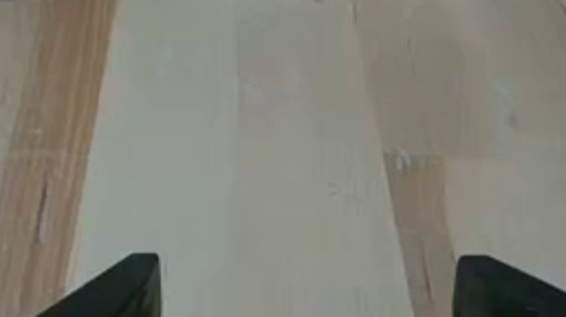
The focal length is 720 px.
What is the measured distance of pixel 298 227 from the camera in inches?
8.42

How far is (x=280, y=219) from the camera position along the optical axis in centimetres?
21.5

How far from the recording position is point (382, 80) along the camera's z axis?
264 millimetres

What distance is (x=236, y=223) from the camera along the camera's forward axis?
0.211 metres

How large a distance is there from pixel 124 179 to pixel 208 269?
41 mm

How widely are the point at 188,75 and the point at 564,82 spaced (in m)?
0.143

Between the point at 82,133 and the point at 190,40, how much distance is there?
61 millimetres

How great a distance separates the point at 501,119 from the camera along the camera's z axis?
0.258 meters

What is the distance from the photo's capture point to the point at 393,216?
221 mm

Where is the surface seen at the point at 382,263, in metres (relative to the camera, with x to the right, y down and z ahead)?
(0.028, 0.030, 0.209)

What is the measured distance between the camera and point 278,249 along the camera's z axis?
8.16 inches

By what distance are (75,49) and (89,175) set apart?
0.198ft

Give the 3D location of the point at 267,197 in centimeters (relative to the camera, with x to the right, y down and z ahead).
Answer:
(-0.5, 1.2, 22.0)

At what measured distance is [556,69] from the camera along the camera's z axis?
282 millimetres

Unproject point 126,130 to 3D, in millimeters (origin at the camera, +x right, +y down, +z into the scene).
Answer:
(-51, -9, 230)

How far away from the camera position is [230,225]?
210 millimetres

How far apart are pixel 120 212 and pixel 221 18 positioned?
0.330 ft
